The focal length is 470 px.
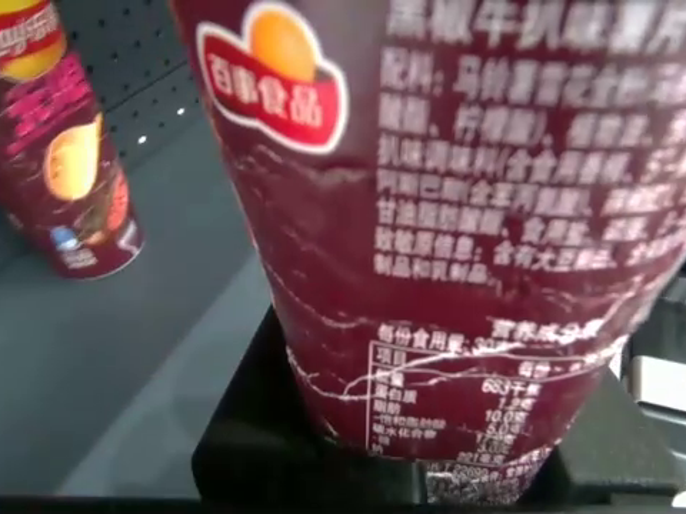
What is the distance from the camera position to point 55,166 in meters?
0.270

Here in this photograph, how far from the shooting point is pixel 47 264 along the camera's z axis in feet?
1.098

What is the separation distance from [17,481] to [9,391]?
0.054 m

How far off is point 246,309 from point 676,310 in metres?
0.407

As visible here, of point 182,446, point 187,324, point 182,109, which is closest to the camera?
point 182,446

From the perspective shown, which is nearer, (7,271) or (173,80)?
(7,271)

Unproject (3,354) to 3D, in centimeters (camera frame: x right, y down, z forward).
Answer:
(-20.1, 5.8, 28.5)

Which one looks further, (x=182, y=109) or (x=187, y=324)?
(x=182, y=109)

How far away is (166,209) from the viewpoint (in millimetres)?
384

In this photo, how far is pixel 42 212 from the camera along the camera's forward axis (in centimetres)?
28.0

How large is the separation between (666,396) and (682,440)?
0.038 m

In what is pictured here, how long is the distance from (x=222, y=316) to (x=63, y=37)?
179mm

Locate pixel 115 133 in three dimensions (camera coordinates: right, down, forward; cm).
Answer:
(-18.8, -10.2, 39.6)

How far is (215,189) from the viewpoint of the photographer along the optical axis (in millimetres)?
408

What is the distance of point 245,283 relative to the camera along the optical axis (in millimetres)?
335

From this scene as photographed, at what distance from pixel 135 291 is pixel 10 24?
0.165 metres

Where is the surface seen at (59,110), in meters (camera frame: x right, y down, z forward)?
(-0.154, -0.079, 0.261)

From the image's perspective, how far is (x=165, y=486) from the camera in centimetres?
23.5

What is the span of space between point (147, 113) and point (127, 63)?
0.045 metres

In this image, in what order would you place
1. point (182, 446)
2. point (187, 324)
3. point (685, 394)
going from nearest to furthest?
point (182, 446), point (187, 324), point (685, 394)

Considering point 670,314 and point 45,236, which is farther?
point 670,314

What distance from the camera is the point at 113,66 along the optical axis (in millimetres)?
377

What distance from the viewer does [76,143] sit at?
276 millimetres
